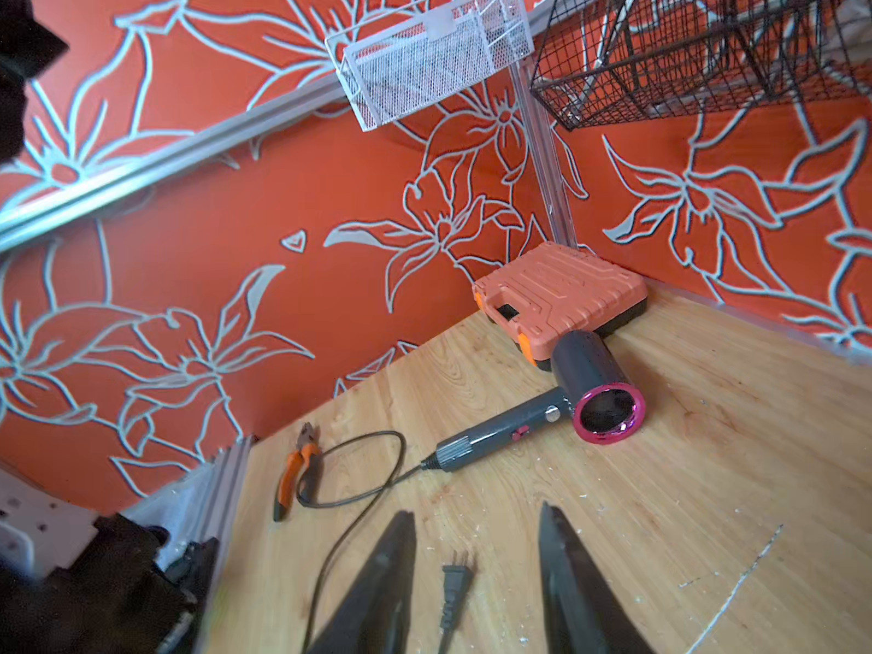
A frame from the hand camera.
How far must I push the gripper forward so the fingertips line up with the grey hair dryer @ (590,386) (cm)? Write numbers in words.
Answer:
twenty-five centimetres
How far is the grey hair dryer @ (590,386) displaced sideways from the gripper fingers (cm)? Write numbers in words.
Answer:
right eleven centimetres
